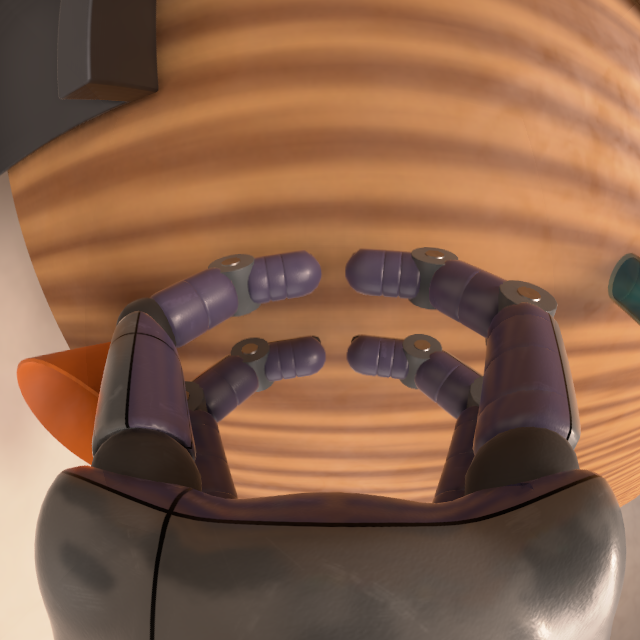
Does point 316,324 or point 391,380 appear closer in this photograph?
point 316,324

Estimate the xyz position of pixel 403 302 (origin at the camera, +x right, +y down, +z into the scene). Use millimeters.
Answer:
(49, -10, 172)

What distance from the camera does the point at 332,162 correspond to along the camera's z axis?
131mm

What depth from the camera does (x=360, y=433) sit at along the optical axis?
0.795ft

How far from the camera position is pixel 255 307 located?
118 millimetres

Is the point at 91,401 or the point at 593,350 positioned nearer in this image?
the point at 91,401

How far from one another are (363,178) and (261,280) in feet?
0.242

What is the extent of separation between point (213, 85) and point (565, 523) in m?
0.184

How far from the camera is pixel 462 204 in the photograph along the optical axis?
0.138 meters

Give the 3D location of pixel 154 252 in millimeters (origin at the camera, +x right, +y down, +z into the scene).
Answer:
(-100, -41, 159)

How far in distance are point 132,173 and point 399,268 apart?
5.97 inches

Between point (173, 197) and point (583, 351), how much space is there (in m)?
0.327

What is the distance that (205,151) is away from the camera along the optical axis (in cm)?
12.8

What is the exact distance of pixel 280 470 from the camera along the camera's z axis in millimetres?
285

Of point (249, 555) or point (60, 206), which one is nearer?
point (249, 555)

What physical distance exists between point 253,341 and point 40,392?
14.2 cm

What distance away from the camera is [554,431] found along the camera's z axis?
4.0 centimetres

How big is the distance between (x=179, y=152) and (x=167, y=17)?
0.272ft

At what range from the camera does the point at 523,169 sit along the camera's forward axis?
0.122 meters

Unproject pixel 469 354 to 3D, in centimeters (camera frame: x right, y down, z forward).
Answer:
(10.5, 2.4, 19.2)

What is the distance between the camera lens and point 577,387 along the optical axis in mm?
212

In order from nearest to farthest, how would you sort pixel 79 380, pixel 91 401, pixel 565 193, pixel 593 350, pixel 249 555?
pixel 249 555 → pixel 79 380 → pixel 565 193 → pixel 91 401 → pixel 593 350

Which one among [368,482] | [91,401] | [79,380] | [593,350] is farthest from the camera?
[368,482]
